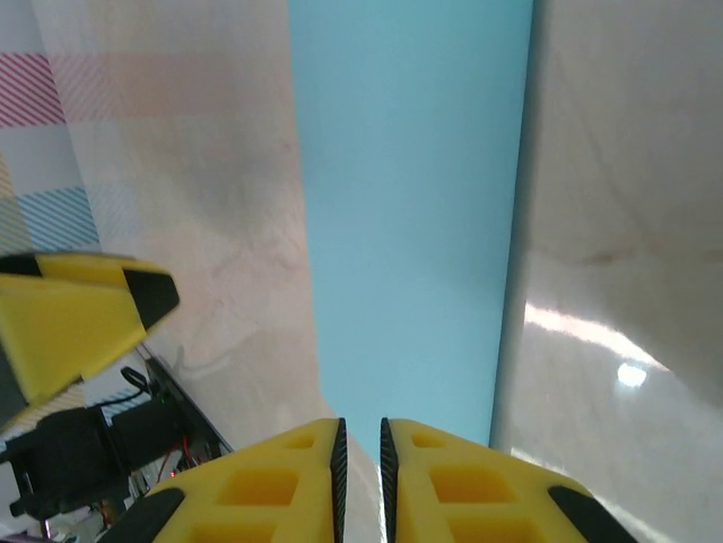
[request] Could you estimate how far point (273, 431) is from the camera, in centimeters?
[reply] Roughly 28.9 cm from the viewpoint.
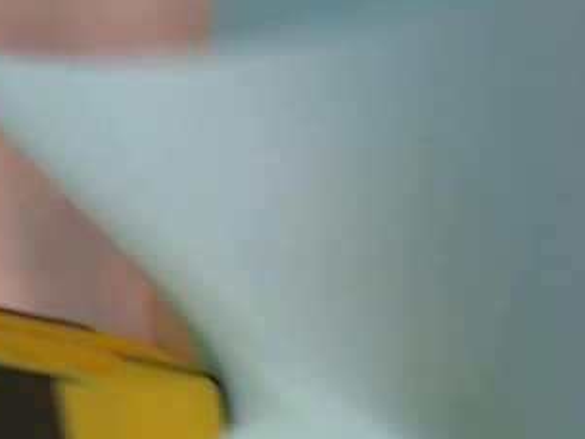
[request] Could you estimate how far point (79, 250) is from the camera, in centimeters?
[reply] Roughly 19.8 cm from the viewpoint.
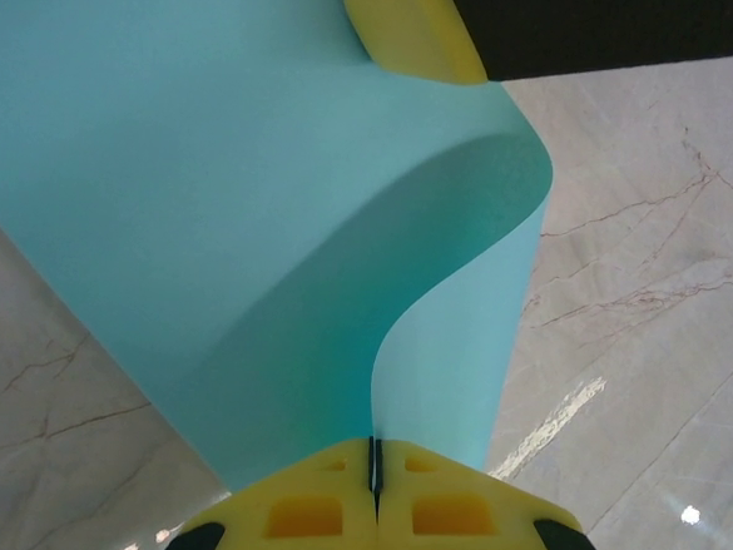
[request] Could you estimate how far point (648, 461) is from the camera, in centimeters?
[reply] Roughly 15.7 cm from the viewpoint.
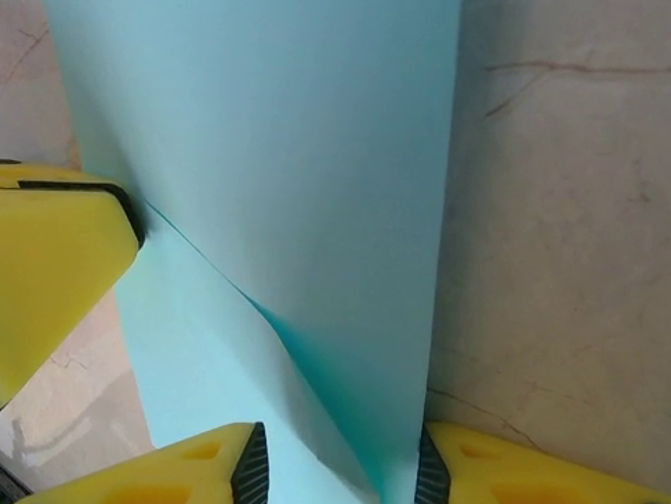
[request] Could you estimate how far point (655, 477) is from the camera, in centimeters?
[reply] Roughly 6.9 cm from the viewpoint.
